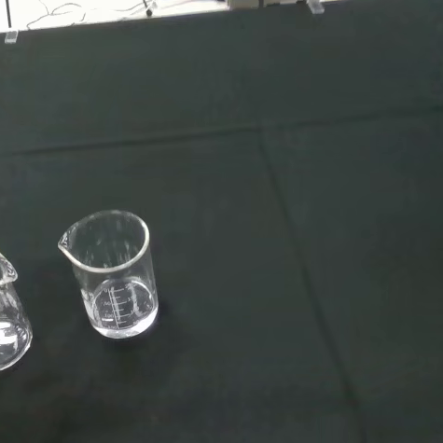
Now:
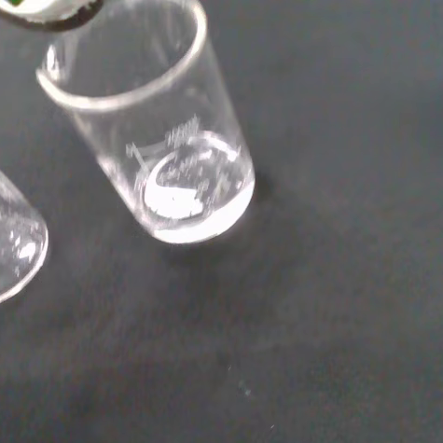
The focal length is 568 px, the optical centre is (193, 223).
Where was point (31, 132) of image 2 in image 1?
[12, 260]
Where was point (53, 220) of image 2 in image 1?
[33, 320]
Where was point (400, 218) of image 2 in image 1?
[232, 331]
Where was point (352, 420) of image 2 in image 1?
[204, 428]
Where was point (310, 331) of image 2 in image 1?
[186, 387]
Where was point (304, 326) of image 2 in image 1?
[183, 384]
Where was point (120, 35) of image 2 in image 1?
[100, 227]
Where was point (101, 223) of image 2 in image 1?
[66, 323]
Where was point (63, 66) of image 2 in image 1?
[69, 239]
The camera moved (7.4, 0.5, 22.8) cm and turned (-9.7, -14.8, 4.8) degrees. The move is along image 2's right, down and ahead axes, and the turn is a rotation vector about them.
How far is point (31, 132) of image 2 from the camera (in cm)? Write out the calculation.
In image 1: (12, 260)
Lens distortion: small
Corrected for the turn = (12, 260) rotated by (9.7, 14.8, -4.8) degrees = (164, 172)
Disparity in x = 164 − 31 = 133 px
Pixels from centre = 164 − 193 = -29 px
Depth = (focal length × move right − pixels from centre × move ahead) ÷ disparity = (568 × 7.4 − (-29) × 22.8) ÷ 133 = (4203.2 − (-661.2)) ÷ 133 = 4864.4 ÷ 133 = 36.6 cm
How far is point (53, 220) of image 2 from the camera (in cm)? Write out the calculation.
In image 1: (33, 320)
Lens distortion: small
Corrected for the turn = (33, 320) rotated by (9.7, 14.8, -4.8) degrees = (189, 227)
Disparity in x = 189 − 53 = 136 px
Pixels from centre = 189 − 193 = -4 px
Depth = (focal length × move right − pixels from centre × move ahead) ÷ disparity = (568 × 7.4 − (-4) × 22.8) ÷ 136 = (4203.2 − (-91.2)) ÷ 136 = 4294.4 ÷ 136 = 31.6 cm
